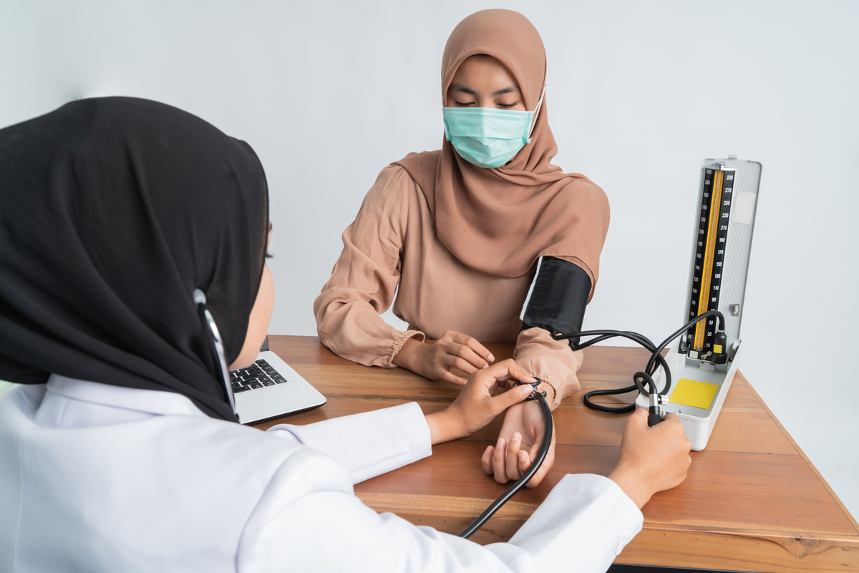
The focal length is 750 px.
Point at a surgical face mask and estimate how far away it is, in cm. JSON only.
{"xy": [488, 132], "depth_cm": 107.6}
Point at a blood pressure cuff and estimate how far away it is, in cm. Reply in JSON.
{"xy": [557, 298], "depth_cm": 99.7}
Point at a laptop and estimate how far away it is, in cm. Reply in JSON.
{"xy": [271, 389], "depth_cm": 86.9}
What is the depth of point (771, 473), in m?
0.74
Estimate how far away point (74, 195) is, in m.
0.54
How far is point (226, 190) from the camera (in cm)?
58.6
